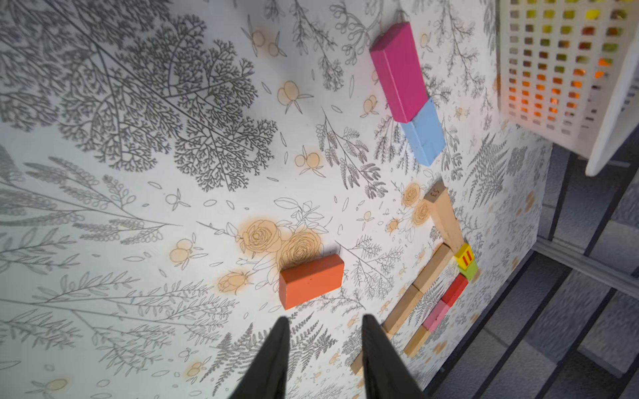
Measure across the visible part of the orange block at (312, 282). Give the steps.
Actual span ~ 3.4 cm
Endpoints: (303, 261), (318, 296)
Apparent span = sqrt((318 - 303)**2 + (296 - 261)**2) = 38 px
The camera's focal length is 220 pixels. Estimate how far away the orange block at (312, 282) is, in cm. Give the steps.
Depth = focal length * actual span / apparent span = 220 * 3.4 / 38 = 19.7 cm
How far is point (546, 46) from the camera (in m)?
0.189
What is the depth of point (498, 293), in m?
0.759
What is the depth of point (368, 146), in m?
0.194
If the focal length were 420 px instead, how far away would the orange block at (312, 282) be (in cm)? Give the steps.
Depth = focal length * actual span / apparent span = 420 * 3.4 / 38 = 37.6 cm
